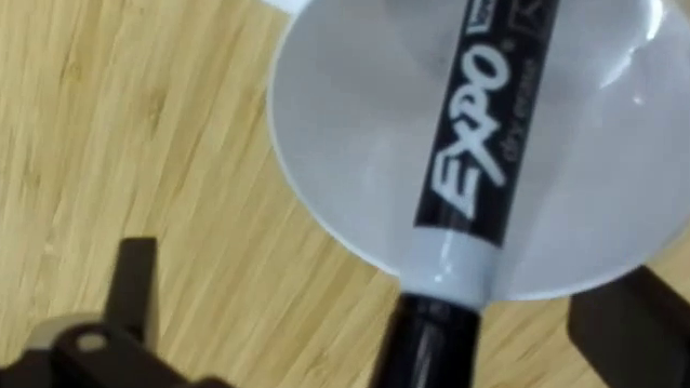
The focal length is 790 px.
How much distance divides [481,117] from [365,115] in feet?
0.072

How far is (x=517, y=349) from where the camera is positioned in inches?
10.74

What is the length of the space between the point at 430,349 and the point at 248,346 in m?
0.186

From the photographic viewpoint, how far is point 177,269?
0.992 ft

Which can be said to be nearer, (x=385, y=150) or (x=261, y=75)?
(x=385, y=150)

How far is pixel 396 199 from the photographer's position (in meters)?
0.157

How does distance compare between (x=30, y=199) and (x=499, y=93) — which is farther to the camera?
(x=30, y=199)

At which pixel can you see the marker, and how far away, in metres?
(487,107), 0.148 metres

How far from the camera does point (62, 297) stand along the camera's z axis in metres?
0.336

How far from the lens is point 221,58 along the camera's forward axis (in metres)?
0.242

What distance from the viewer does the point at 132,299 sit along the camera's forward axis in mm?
126

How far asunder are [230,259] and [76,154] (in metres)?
0.070

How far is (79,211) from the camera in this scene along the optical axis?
11.83 inches

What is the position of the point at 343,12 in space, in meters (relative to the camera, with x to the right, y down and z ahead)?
(-0.001, -0.033, 0.146)

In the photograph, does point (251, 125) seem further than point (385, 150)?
Yes

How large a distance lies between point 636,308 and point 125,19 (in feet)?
0.558

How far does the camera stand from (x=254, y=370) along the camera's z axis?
32.2 centimetres

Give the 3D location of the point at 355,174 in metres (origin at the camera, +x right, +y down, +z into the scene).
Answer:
(0.002, -0.004, 0.156)

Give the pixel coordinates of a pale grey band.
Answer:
(451, 266)
